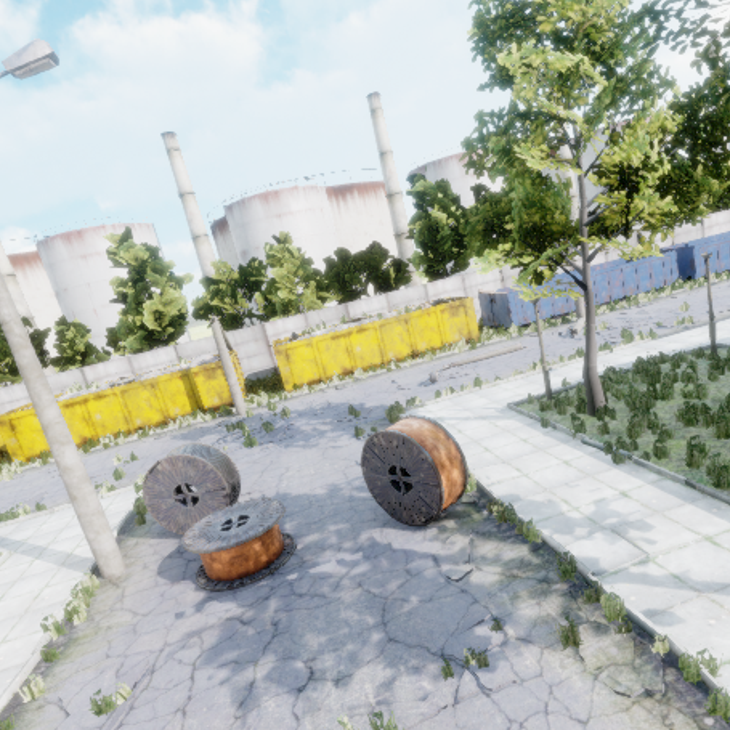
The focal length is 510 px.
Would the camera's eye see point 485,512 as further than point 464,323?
No

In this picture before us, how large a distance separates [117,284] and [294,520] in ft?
92.2

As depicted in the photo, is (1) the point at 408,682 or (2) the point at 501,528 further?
(2) the point at 501,528

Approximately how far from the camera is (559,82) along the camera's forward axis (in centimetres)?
1176

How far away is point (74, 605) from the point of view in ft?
32.5

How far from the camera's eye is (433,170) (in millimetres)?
67916

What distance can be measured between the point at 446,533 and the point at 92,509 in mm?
7560

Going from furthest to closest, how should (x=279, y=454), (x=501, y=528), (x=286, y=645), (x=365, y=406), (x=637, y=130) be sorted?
(x=365, y=406) → (x=279, y=454) → (x=637, y=130) → (x=501, y=528) → (x=286, y=645)

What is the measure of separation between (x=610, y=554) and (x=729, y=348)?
11237mm

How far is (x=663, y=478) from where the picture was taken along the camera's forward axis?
956cm

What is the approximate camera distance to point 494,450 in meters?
13.1

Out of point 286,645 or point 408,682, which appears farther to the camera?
point 286,645

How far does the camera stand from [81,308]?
61.1 meters

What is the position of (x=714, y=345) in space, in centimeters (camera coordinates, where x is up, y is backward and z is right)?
(58, -1631, 1143)

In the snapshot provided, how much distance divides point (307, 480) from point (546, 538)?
7.59m

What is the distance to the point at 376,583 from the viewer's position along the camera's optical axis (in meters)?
8.52

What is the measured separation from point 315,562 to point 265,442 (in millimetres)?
9945

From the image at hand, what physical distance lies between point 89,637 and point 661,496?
10.7 m

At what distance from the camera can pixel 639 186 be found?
38.0 feet

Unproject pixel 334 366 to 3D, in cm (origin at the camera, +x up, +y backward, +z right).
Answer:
(-21, -2898, -164)

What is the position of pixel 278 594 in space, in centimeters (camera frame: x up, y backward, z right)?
(-413, -894, -154)

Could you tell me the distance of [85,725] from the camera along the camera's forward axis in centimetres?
686

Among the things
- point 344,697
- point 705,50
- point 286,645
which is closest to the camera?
point 705,50
